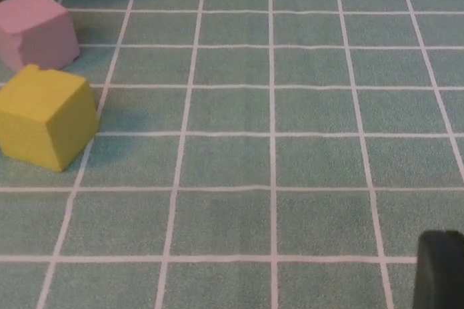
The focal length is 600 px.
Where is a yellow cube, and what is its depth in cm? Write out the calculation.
Location: (43, 116)
Edges: (29, 162), (55, 69)
Apparent size = √((55 - 29)² + (162 - 69)²) = 97 px
Actual size ≈ 4.9 cm
Depth = focal length · actual size / apparent size = 600 · 4.9 / 97 = 30.3 cm
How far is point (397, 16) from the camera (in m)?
0.411
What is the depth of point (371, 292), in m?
0.259
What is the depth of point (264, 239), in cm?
27.8
